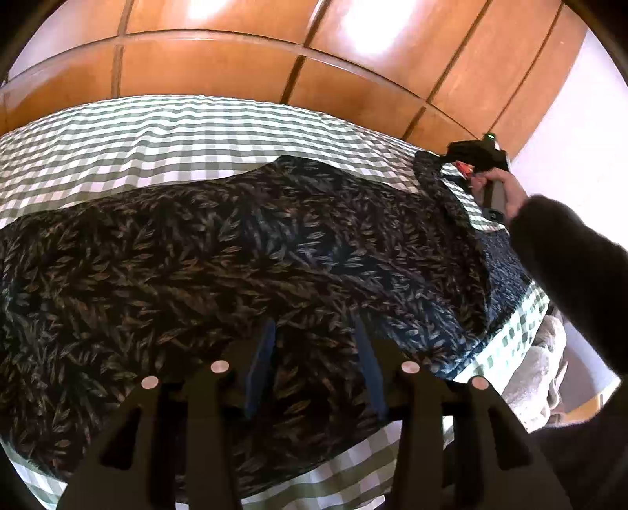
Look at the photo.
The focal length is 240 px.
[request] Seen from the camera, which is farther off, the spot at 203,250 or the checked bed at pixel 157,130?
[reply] checked bed at pixel 157,130
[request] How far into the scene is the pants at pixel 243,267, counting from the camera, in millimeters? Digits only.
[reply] 148
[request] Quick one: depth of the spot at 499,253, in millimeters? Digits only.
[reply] 353
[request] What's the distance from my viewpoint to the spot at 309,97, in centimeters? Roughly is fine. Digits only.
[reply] 45
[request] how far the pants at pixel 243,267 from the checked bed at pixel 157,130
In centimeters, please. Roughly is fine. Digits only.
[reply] 25
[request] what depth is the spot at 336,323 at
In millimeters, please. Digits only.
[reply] 137
